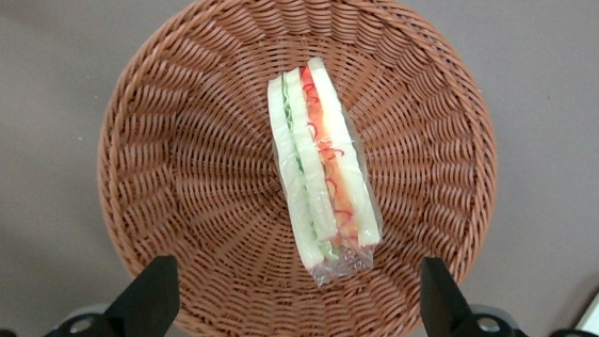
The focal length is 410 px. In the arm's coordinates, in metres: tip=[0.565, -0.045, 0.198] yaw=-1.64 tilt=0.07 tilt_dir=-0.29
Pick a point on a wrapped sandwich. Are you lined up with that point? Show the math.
Wrapped sandwich: pixel (319, 164)
Where the gripper would land: (309, 209)
Gap right in the picture: about 0.006 m
Gap up in the picture: about 0.023 m
Picture right, in the arm's axes = (cos(yaw), sin(yaw)) = (cos(-1.64), sin(-1.64)) = (-0.069, -0.998)
Picture up, in the arm's axes = (-sin(yaw), cos(yaw)) = (0.998, -0.069)
Move = gap right * picture right + gap up * picture up = 0.006 * (-0.069, -0.998) + 0.023 * (0.998, -0.069) = (0.023, -0.008) m
Goal = tip + move = (0.565, -0.045) + (0.023, -0.008) = (0.588, -0.053) m
Distance to move = sqrt(0.023^2 + (-0.008)^2) = 0.024 m
Lined up (within 0.02 m)? 0.024 >= 0.02, so no
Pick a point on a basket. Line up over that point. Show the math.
Basket: pixel (182, 158)
Where the gripper would land: (309, 209)
Gap right in the picture: about -0.108 m
Gap up in the picture: about 0.015 m
Picture right, in the arm's axes = (cos(yaw), sin(yaw)) = (cos(-1.64), sin(-1.64)) = (-0.069, -0.998)
Picture up, in the arm's axes = (-sin(yaw), cos(yaw)) = (0.998, -0.069)
Move = gap right * picture right + gap up * picture up = -0.108 * (-0.069, -0.998) + 0.015 * (0.998, -0.069) = (0.022, 0.107) m
Goal = tip + move = (0.565, -0.045) + (0.022, 0.107) = (0.587, 0.062) m
Distance to move = sqrt(0.022^2 + 0.107^2) = 0.109 m
Lined up before the move (within 0.02 m)? 0.109 >= 0.02, so no
